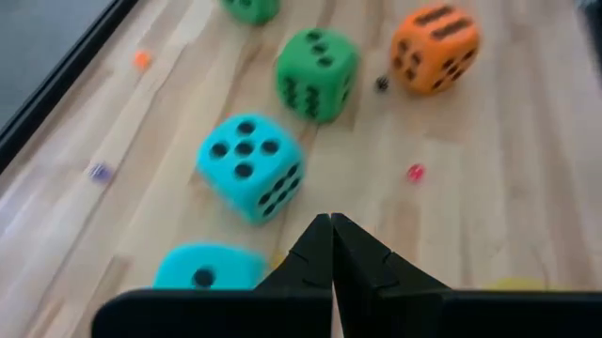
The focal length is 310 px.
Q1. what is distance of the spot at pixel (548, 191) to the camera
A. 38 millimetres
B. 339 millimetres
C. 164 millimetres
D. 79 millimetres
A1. B

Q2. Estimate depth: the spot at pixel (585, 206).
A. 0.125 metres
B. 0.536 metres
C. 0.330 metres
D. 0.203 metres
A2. C

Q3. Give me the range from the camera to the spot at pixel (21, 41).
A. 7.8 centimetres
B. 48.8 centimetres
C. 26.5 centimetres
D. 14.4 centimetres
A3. B

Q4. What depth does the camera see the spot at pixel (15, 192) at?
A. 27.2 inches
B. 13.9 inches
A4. B

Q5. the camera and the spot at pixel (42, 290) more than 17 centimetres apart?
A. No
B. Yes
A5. B

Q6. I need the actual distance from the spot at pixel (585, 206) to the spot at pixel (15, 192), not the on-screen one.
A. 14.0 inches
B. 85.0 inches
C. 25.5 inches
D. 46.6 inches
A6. C

